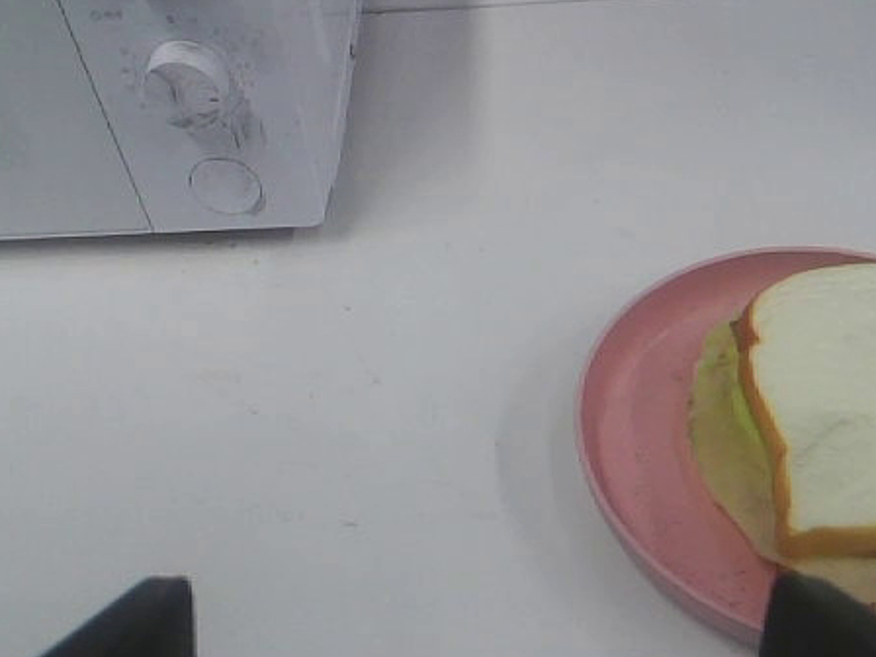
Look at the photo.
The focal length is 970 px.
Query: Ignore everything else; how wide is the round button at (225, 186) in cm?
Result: To fit around the round button at (225, 186), the fingers should spread 3.6 cm.
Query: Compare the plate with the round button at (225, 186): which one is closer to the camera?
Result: Depth-wise, of the plate and the round button at (225, 186), the nearer is the plate.
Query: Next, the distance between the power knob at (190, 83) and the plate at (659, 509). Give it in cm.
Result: The distance of the power knob at (190, 83) from the plate at (659, 509) is about 27.6 cm.
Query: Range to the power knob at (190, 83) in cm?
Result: The depth at the power knob at (190, 83) is 43.4 cm.
